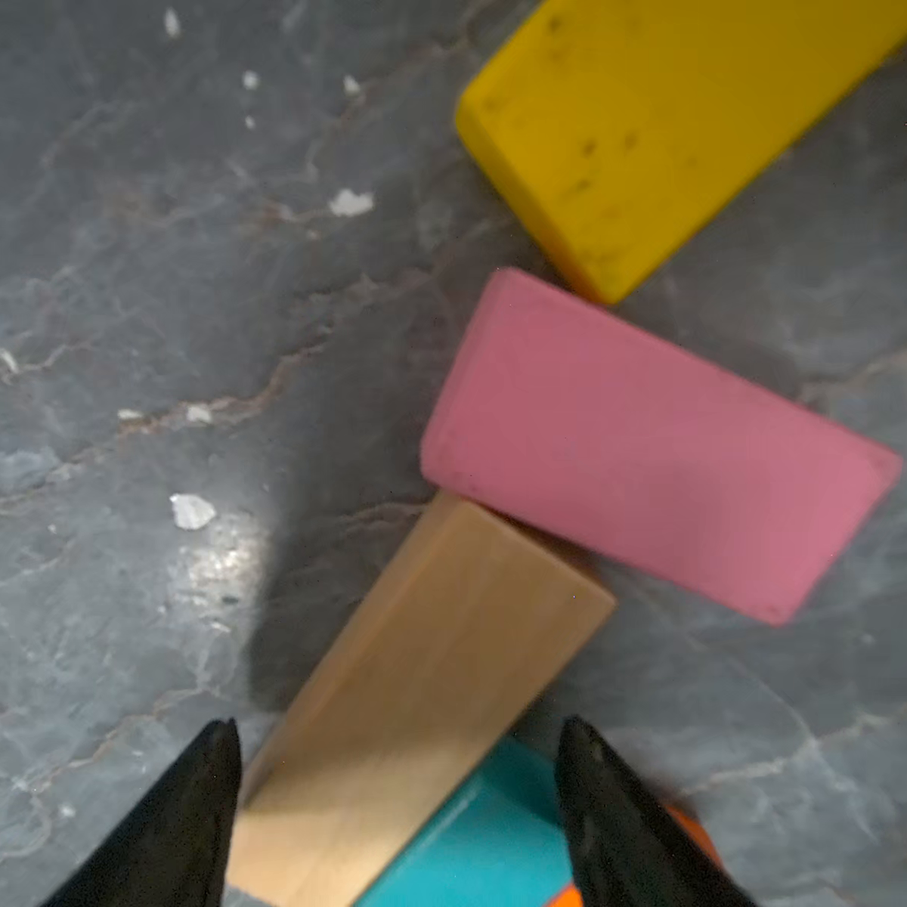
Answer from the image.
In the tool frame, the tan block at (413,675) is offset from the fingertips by 0.0 centimeters right, 2.1 centimeters up and 0.4 centimeters back.
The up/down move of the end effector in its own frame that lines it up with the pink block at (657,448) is 5.7 centimeters up.
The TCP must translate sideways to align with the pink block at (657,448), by 3.3 centimeters right.
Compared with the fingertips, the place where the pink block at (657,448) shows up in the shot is higher.
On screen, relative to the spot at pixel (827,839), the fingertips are higher.
